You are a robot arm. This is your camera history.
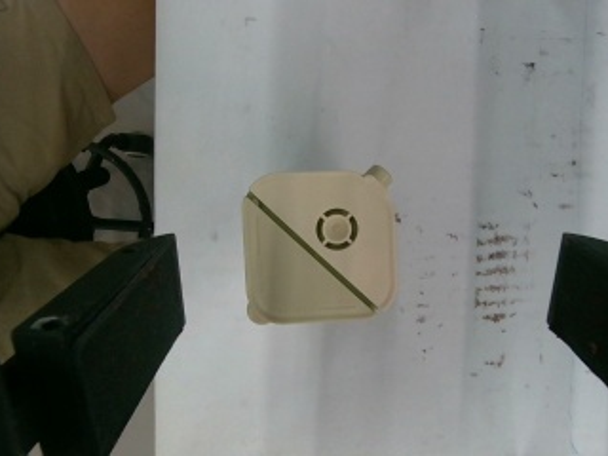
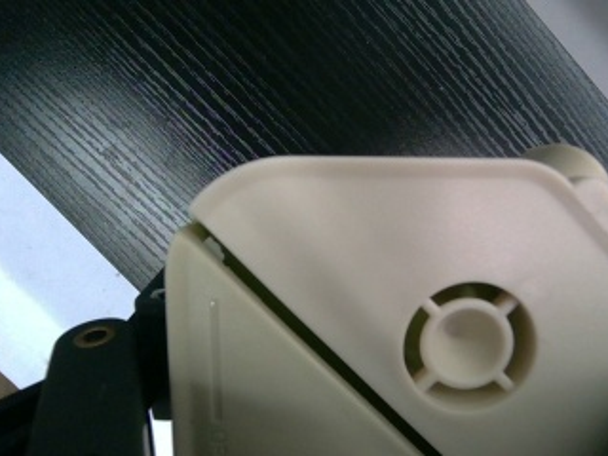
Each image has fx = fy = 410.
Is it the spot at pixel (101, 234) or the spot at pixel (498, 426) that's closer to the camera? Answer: the spot at pixel (498, 426)
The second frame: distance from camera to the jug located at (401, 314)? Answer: 6.5 centimeters
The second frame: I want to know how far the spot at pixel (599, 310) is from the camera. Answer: 6.2 centimeters
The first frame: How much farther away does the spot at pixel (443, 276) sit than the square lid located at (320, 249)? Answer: 12.6 centimeters
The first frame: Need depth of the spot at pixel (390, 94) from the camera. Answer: 28.0 centimeters
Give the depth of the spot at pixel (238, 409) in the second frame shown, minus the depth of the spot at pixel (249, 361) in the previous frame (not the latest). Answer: -21.8 centimeters
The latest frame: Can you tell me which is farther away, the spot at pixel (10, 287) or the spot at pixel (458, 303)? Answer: the spot at pixel (10, 287)
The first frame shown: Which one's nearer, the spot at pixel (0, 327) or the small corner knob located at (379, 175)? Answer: the small corner knob located at (379, 175)
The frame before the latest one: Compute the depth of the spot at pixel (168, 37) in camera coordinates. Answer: 27.6 centimeters
